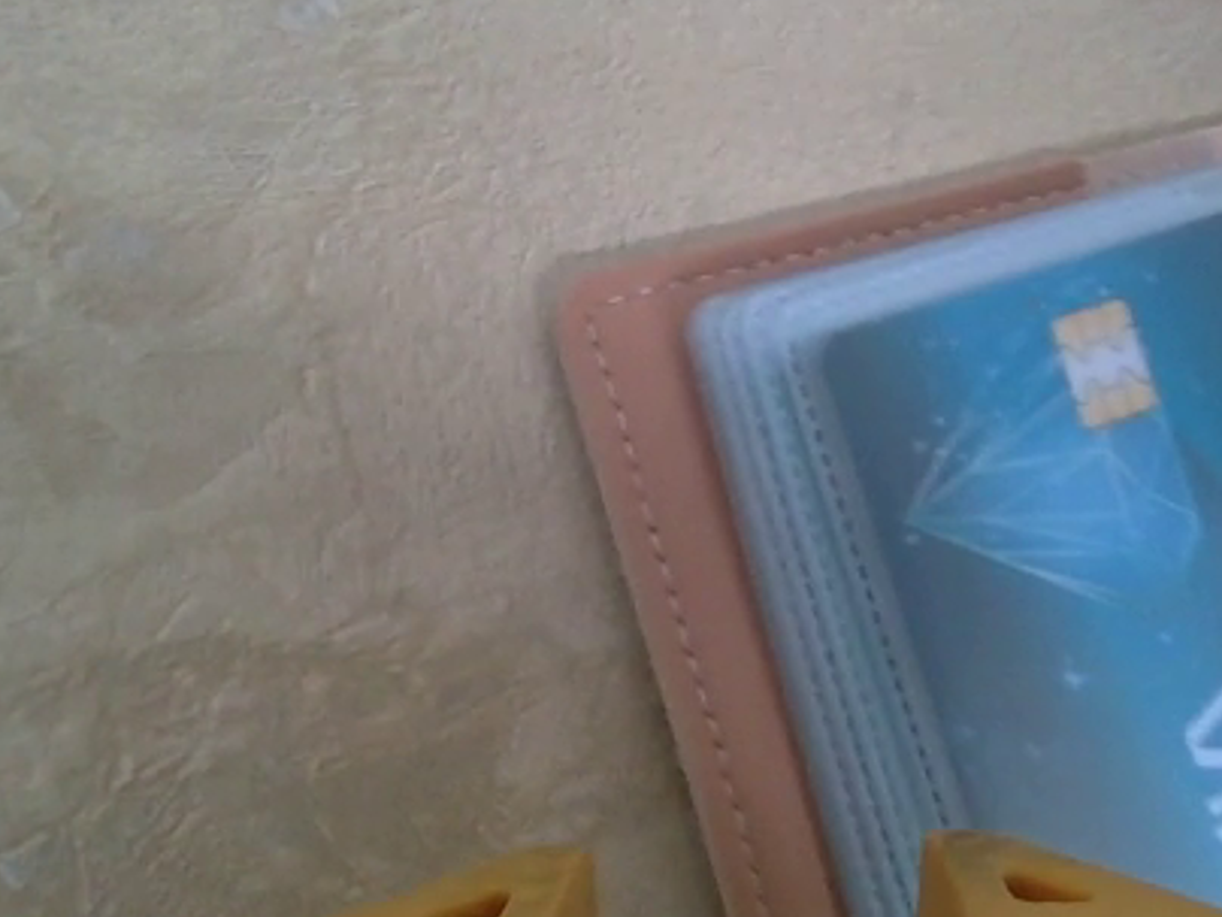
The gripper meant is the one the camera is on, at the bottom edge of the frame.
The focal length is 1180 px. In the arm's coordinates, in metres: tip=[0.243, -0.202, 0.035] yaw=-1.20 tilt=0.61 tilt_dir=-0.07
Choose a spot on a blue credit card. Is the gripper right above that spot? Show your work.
Blue credit card: pixel (1108, 464)
Spot straight below the gripper: (686, 834)
Error right in the image ≈ 0.037 m
Error up in the image ≈ 0.035 m
Image right, in the arm's axes = (cos(yaw), sin(yaw)) = (cos(-1.20), sin(-1.20)) = (0.362, -0.932)
Image up, in the arm's axes = (-sin(yaw), cos(yaw)) = (0.932, 0.362)
Move = error right × image right + error up × image up = 0.037 × (0.362, -0.932) + 0.035 × (0.932, 0.362) = (0.046, -0.022) m
Goal = tip + move = (0.243, -0.202) + (0.046, -0.022) = (0.289, -0.224) m
Distance to move = √(0.046² + (-0.022)²) = 0.051 m
Lined up (within 0.02 m)? 0.051 ≥ 0.02, so no
